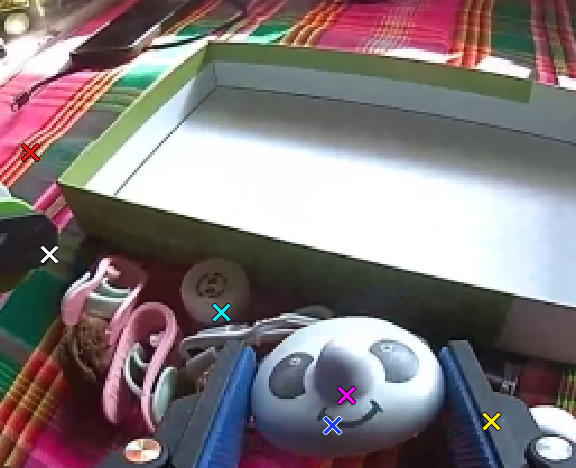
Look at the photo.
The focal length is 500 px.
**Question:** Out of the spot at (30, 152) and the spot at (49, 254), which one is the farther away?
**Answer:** The spot at (30, 152).

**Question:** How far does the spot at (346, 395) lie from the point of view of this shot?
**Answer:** 0.099 m.

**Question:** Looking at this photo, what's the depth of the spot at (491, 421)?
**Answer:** 0.081 m.

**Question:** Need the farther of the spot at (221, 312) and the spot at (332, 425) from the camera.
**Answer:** The spot at (221, 312).

